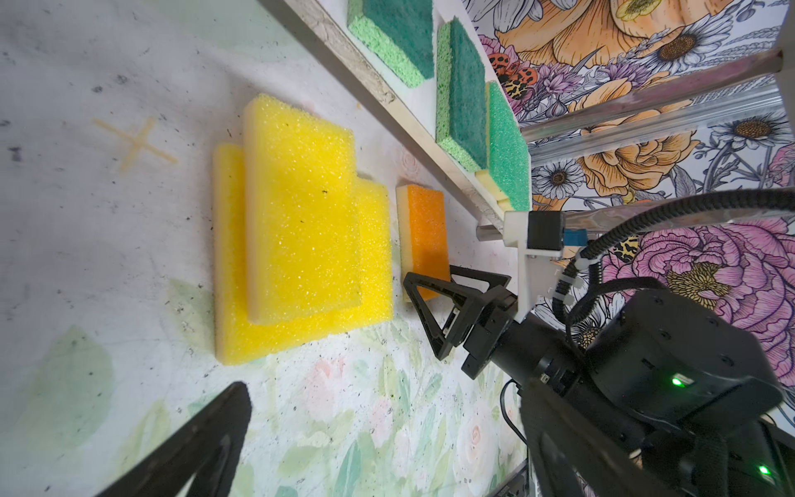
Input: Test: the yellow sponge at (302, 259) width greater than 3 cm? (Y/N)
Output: Y.
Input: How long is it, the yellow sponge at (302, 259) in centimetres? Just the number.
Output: 11.2
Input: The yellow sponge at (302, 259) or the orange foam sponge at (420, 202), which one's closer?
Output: yellow sponge
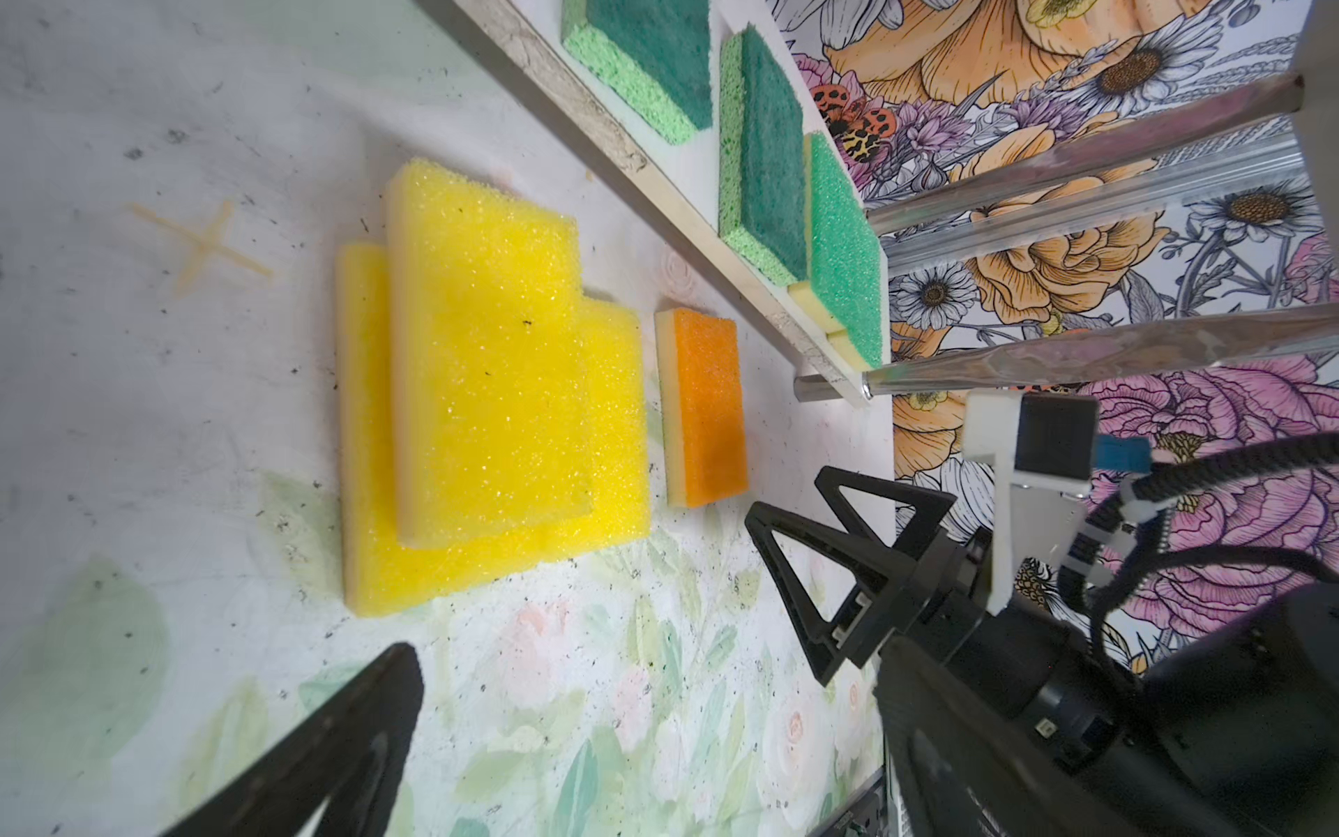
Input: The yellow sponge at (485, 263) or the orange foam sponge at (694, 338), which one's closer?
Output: yellow sponge
